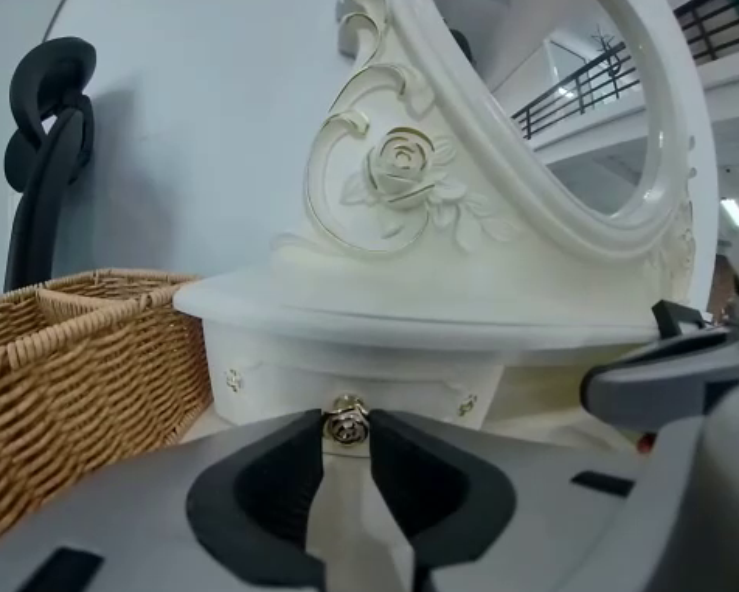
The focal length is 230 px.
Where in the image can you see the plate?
I can't find the plate in this picture.
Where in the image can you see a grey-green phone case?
I can't find the grey-green phone case in this picture.
Tell me how far into the scene the surface at (218, 235) sits, measured from the camera. Reply in plain English.
Relative to the camera, the surface at (218, 235) sits at a depth of 24.6 cm.
Can you measure the surface at (510, 396) to the little shiny knob at (346, 421)? Reply in plain English.
In the real scene, the surface at (510, 396) and the little shiny knob at (346, 421) are separated by 16.2 cm, point to point.
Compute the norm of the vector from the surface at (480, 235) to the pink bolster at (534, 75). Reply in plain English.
This photo doesn't show any pink bolster.
How far is the surface at (311, 213) from me, looking through this camera? Reply in plain English.
The range from the camera to the surface at (311, 213) is 20.4 cm.
